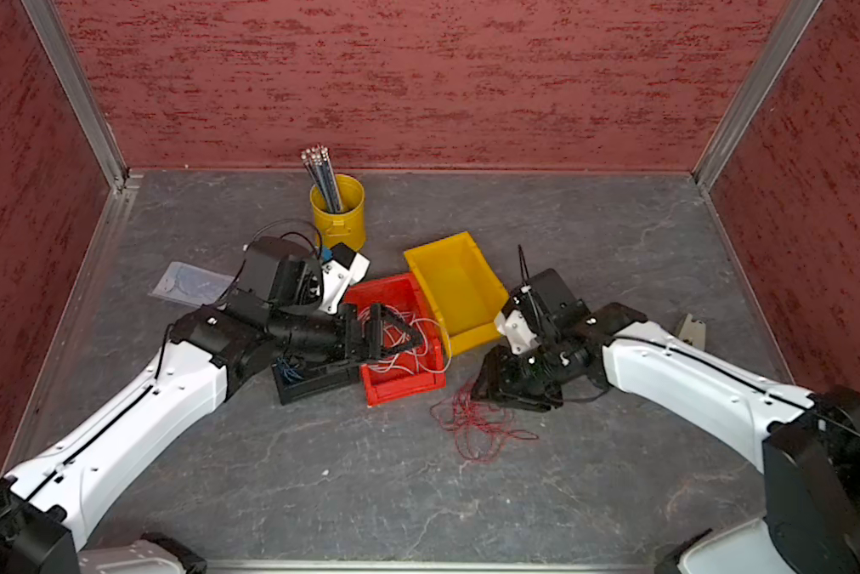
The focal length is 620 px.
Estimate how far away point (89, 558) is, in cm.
53.5
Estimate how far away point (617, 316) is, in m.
0.65
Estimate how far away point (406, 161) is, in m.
1.26
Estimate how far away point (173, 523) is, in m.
0.82
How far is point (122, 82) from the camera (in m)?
1.11
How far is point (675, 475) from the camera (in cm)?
86.5
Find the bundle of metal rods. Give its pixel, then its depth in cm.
(317, 158), 101.1 cm
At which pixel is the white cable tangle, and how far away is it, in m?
(421, 439), 0.895 m
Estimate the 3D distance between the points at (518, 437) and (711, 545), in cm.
31.3
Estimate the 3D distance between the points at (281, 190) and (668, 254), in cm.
73.3
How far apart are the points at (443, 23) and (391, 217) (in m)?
0.36
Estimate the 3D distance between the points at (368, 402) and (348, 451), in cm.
7.4
